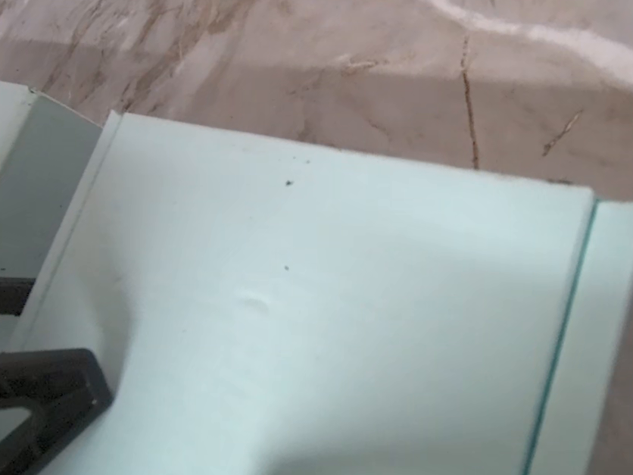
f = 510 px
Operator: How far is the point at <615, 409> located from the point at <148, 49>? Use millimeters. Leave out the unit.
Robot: 241
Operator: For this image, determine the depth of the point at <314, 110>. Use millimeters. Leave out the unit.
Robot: 184
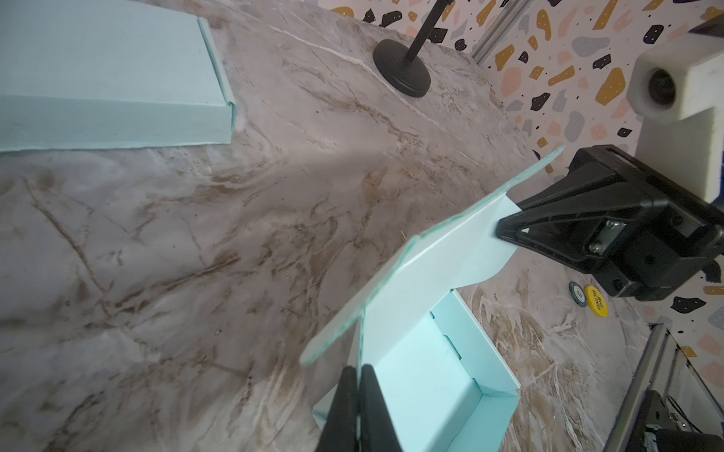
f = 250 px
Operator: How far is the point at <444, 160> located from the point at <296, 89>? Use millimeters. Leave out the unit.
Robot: 239
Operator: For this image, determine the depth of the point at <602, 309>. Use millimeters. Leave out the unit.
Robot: 435
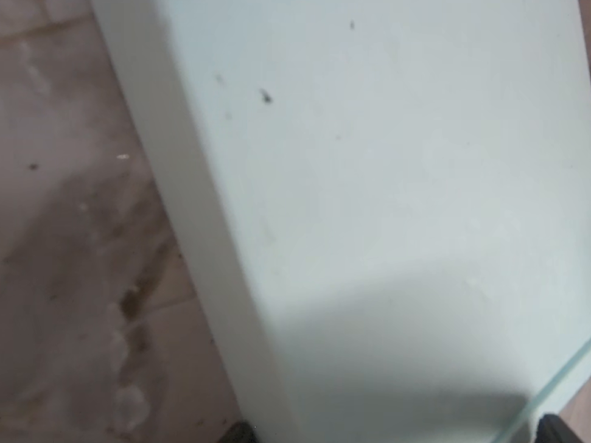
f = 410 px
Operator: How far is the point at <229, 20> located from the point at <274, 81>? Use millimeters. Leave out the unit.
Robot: 10
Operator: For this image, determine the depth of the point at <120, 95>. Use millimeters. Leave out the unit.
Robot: 95
